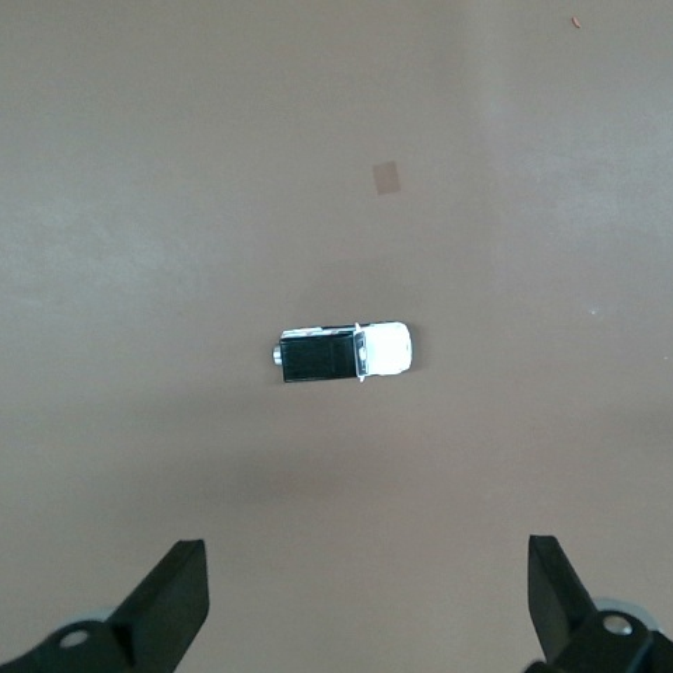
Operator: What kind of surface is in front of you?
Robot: A plain, smooth greyish-beige surface
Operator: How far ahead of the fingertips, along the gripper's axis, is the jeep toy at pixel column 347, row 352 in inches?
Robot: about 14.2 inches
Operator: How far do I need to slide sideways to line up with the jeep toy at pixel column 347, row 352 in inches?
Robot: left: 1.8 inches
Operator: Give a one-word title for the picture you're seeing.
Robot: Car
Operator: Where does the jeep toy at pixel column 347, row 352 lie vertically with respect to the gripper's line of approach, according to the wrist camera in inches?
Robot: up: 0.8 inches
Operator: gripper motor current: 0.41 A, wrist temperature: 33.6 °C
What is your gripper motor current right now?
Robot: My gripper motor current is 0.41 A.
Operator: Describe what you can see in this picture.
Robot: A small white toy vehicle with a black top sits on a plain surface, with two dark gripper fingers at the bottom edge of the view.
